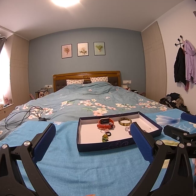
What is the depth value of the point at (95, 86)? Around 2.04 m
Between the point at (21, 133) and the point at (33, 31), how much farther out is the latter? Around 1.30 m
Identify whichever of the point at (73, 164) and the point at (80, 49) lies farther from the camera. The point at (80, 49)
